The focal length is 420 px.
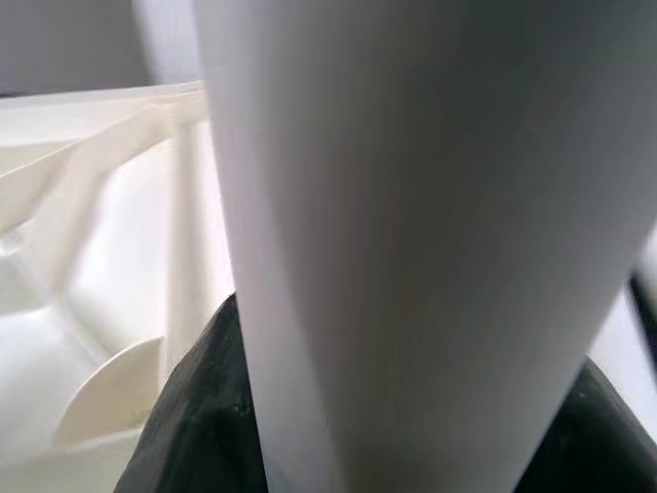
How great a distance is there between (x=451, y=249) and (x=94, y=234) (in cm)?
23.5

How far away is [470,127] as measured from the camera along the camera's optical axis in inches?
1.69

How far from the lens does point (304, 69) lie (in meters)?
0.046

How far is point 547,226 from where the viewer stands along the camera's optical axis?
0.048 metres

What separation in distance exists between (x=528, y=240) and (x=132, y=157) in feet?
1.160

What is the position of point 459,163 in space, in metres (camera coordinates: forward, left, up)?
(0.044, -0.014, 0.008)

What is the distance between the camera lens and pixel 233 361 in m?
0.063

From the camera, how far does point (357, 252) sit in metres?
0.050

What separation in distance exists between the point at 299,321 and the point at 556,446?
44mm

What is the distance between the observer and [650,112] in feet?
0.148

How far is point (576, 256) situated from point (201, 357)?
0.054m

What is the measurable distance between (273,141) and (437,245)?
23mm

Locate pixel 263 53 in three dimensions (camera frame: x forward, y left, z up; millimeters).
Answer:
(50, 8, 22)

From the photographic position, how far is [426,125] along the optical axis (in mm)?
43

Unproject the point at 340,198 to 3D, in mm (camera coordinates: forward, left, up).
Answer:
(48, -2, 5)

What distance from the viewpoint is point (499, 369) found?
0.056 m

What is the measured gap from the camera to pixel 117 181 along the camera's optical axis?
301 millimetres
